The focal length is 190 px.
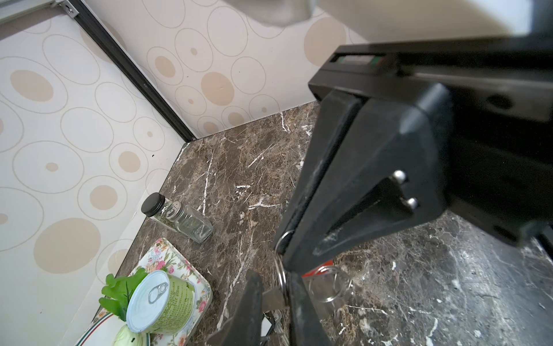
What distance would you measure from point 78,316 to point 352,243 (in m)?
0.597

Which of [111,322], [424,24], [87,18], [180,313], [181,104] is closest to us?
[424,24]

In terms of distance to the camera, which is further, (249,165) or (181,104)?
(181,104)

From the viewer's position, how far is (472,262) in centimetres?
21.9

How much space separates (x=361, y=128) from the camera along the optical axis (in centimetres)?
7.2

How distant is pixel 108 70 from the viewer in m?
0.535

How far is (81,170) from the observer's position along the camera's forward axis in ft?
1.479

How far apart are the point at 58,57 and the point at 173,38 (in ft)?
0.829

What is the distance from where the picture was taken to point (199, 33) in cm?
50.2

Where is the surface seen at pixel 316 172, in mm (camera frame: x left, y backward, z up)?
(-19, -87, 0)

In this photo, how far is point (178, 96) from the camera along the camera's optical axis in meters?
0.644

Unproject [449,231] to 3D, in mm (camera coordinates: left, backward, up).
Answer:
(-222, -244, -68)

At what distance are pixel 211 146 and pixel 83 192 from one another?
1.036ft

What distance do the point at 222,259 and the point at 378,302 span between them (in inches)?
9.82

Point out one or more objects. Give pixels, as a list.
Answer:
- red-tagged key (313, 271)

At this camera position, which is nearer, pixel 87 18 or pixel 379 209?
pixel 379 209

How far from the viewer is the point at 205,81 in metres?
0.595

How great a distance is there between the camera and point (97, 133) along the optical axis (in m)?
0.490
